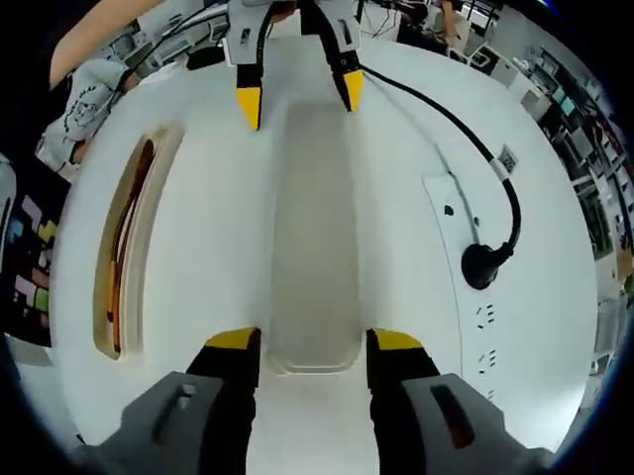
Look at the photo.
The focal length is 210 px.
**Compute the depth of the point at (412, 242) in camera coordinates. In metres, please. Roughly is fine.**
About 0.14m from the camera.

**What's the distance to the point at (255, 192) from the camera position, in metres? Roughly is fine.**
The depth is 0.15m.

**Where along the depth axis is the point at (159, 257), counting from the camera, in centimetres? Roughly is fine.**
Depth: 14cm.

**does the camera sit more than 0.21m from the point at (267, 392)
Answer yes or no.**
No

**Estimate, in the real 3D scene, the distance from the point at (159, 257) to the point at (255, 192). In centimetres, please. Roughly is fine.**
Estimated: 10cm.

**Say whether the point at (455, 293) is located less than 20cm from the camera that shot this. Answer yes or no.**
Yes

